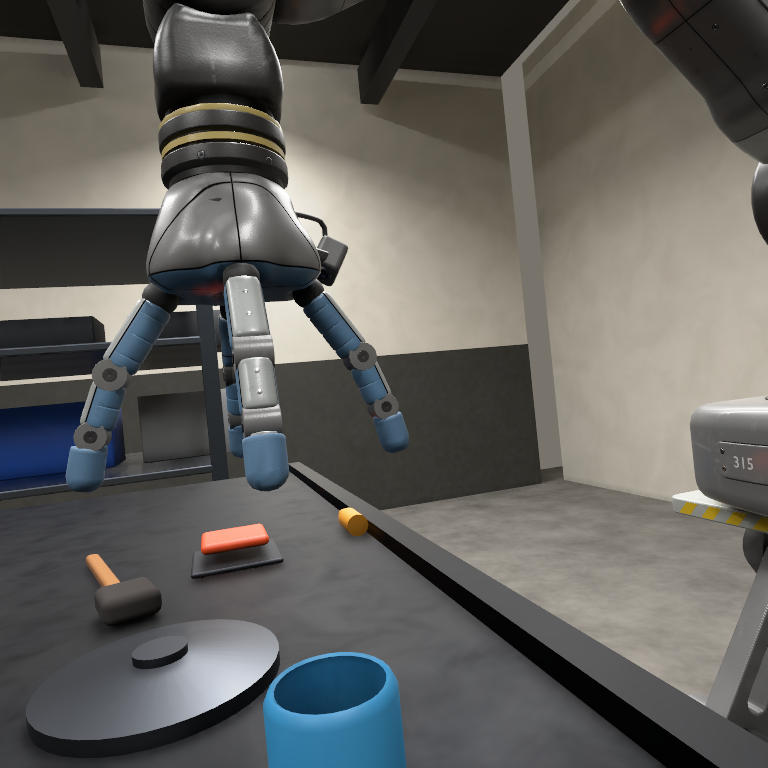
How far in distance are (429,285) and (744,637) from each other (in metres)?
4.833

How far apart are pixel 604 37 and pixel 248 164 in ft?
17.362

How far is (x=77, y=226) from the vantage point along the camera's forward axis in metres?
1.758

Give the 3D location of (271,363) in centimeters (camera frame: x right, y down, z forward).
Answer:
(-4.3, -0.8, 21.6)

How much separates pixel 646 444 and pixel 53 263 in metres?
4.134

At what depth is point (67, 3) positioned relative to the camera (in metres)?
3.414

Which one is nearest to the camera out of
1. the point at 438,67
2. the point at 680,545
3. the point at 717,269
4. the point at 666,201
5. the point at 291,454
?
the point at 680,545

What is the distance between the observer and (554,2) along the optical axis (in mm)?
4465

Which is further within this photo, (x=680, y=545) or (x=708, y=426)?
(x=680, y=545)

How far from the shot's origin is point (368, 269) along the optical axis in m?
5.019

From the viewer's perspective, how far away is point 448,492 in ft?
16.937

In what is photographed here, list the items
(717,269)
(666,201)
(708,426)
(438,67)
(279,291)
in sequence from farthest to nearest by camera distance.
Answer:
(438,67), (666,201), (717,269), (708,426), (279,291)

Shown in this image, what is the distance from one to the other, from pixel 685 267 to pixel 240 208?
4341 millimetres

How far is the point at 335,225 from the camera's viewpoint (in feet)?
16.220

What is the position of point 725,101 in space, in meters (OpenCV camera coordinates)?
(0.243, -0.201, 0.403)

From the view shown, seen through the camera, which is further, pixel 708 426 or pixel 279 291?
pixel 708 426

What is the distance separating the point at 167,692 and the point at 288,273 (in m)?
0.272

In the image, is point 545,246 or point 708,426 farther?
point 545,246

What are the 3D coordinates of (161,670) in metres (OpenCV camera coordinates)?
(-0.146, 0.188, 0.372)

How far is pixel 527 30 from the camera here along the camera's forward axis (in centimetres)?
479.4

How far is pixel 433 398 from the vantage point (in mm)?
5153

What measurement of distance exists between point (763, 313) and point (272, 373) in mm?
3995

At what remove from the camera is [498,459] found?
5.326 m
